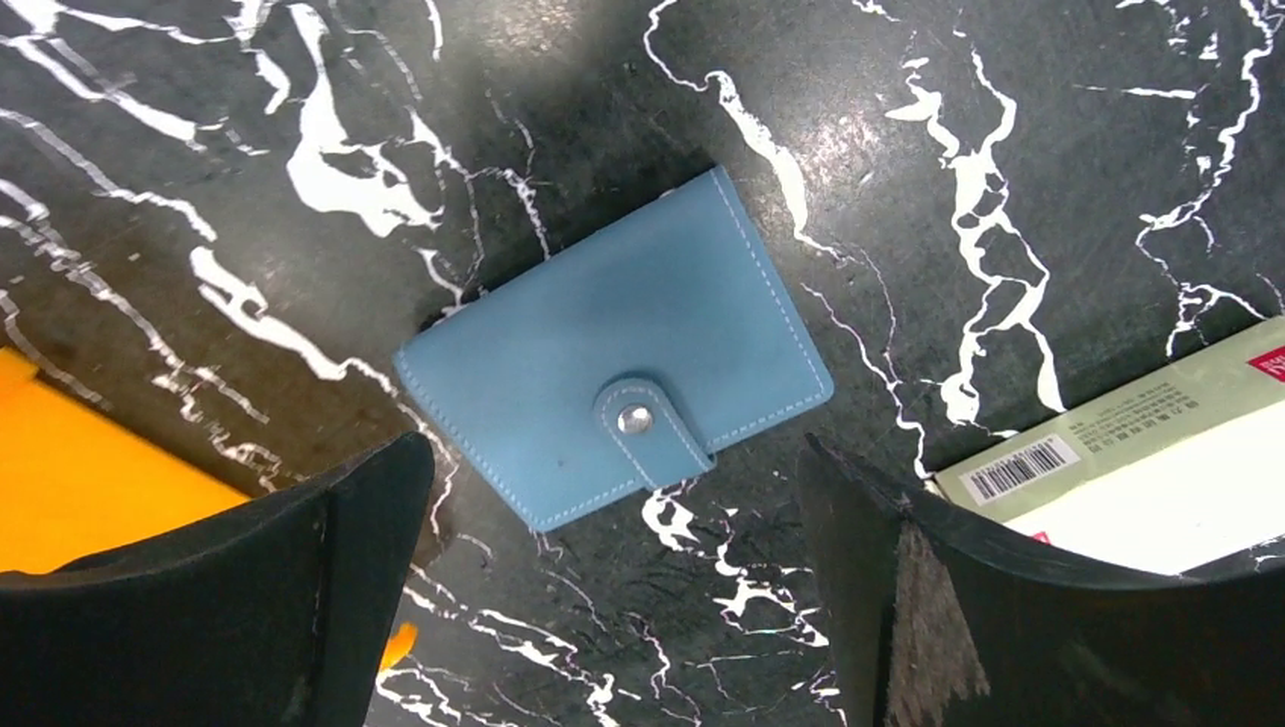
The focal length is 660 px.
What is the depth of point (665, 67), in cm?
16.0
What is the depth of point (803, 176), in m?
0.175
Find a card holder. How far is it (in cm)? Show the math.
Pixel: (631, 356)
Edge pixels: (465, 454), (779, 282)
Span in pixels = √((779 - 465)² + (454 - 282)²) = 358 px
True span ≈ 10.2 cm
Distance = focal length × true span / span in pixels = 660 × 10.2 / 358 = 18.8 cm
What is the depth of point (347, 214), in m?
0.177
